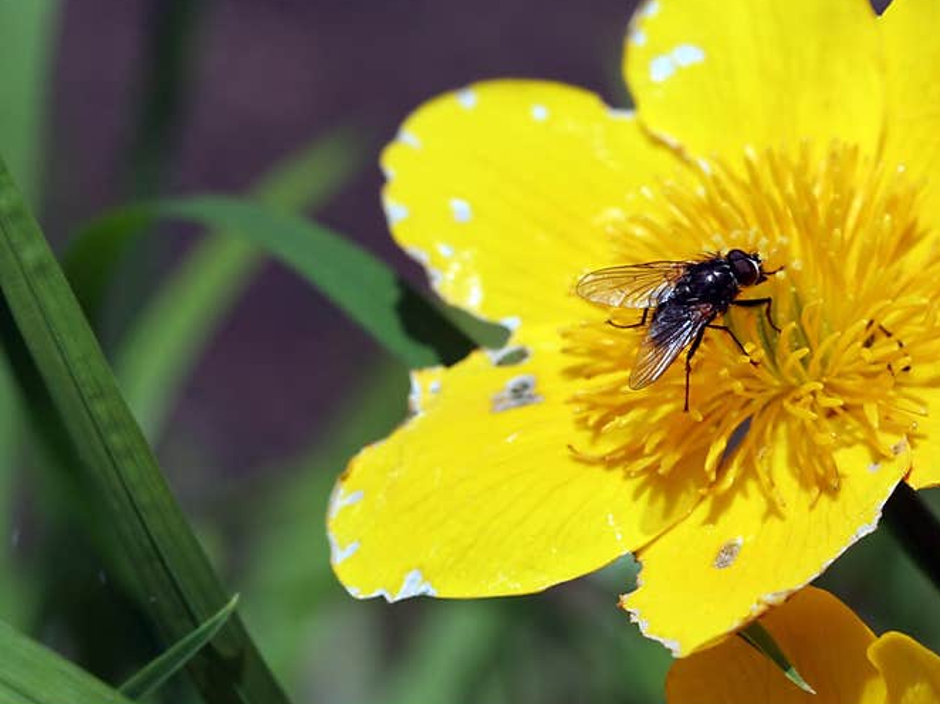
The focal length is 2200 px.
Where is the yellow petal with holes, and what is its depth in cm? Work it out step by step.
Position in the image: (489, 488)
Edge pixels: (327, 520), (690, 491)
Size in the image = √((690 - 327)² + (520 - 491)²) = 364 px
Physical size ≈ 1.6 cm
Depth = focal length × physical size / size in the image = 2200 × 1.6 / 364 = 9.7 cm
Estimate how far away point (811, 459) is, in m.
0.095
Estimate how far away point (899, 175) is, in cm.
10.2
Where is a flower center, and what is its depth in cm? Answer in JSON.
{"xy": [818, 311], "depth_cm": 9.9}
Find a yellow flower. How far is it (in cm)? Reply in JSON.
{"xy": [771, 186], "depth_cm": 10.6}
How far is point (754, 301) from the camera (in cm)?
10.0
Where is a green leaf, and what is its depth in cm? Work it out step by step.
Position in the image: (308, 260)
Edge pixels: (95, 222), (504, 337)
Size in the image = √((504 - 95)² + (337 - 222)²) = 425 px
Physical size ≈ 2.1 cm
Depth = focal length × physical size / size in the image = 2200 × 2.1 / 425 = 10.9 cm
